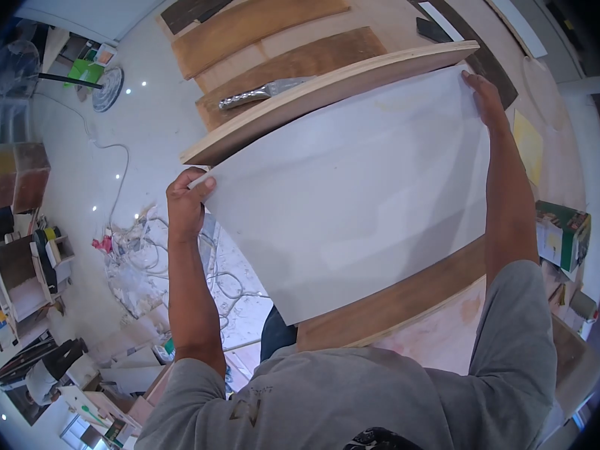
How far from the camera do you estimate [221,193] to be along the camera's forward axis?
0.402 m

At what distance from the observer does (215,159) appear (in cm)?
35.2

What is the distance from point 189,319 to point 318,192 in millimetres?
332

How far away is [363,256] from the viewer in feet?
1.561

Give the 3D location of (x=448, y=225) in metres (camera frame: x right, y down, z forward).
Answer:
(0.340, 0.000, 0.449)

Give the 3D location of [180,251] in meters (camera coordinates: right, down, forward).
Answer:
(-0.201, 0.043, 0.351)

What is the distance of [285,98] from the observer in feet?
0.935

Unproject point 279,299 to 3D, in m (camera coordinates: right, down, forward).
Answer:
(-0.046, 0.168, 0.503)

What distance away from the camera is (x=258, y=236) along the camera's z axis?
471mm

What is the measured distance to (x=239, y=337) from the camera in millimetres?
1470

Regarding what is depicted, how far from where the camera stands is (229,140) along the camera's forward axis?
1.054ft

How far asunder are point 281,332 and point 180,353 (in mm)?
352

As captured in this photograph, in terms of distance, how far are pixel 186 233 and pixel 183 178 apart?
0.303 feet

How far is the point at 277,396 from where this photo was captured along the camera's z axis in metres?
0.223

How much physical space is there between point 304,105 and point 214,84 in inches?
9.91

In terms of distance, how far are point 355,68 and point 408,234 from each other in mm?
344

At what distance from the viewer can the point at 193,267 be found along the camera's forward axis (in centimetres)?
36.6

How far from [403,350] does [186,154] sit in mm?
718
